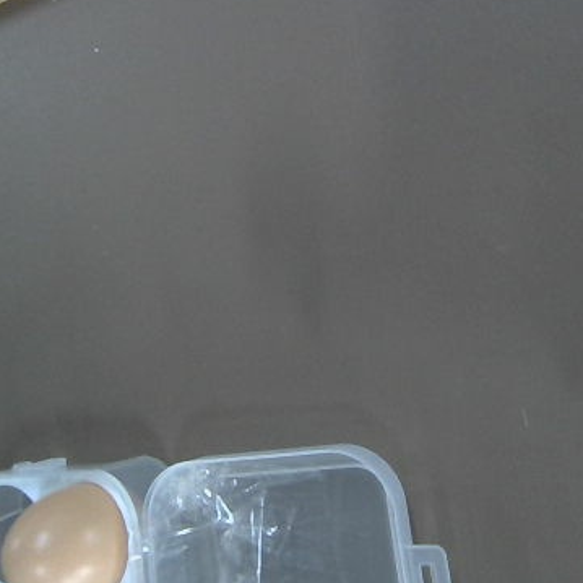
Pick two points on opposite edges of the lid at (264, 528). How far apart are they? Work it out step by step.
Physical size ≈ 10.2 cm
Edge pixels: (146, 528), (410, 528)
Size in the image = 410 − 146 = 264 px
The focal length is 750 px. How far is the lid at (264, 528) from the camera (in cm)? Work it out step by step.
Distance = focal length × physical size / size in the image = 750 × 10.2 / 264 = 29.0 cm
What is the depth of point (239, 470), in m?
0.298
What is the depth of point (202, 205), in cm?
32.6
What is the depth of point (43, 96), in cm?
36.8
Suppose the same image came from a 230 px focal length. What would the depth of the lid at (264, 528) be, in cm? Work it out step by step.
Distance = focal length × physical size / size in the image = 230 × 10.2 / 264 = 8.9 cm
